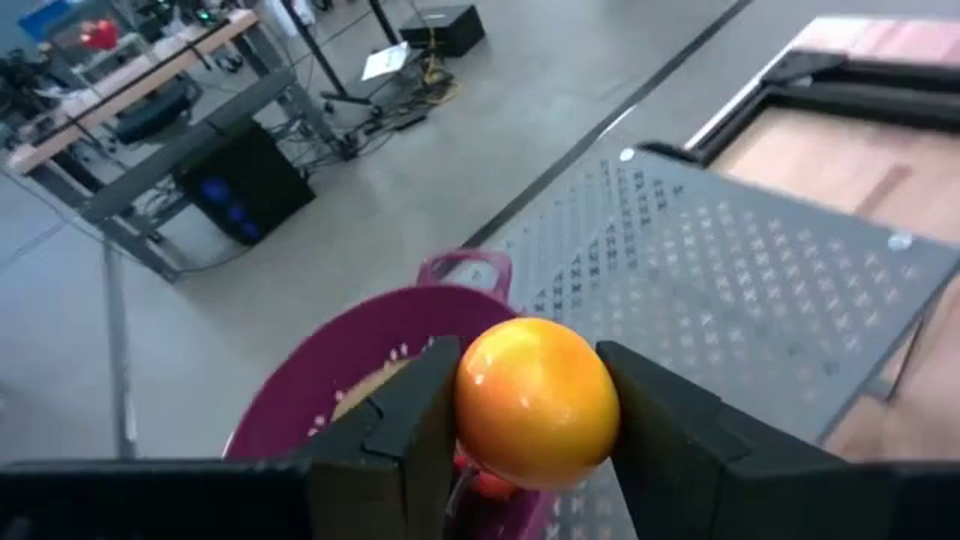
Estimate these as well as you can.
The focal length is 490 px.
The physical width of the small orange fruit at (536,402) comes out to 2.8 cm.
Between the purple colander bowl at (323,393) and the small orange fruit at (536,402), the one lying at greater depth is the purple colander bowl.
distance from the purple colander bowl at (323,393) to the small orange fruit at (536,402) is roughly 19.3 cm
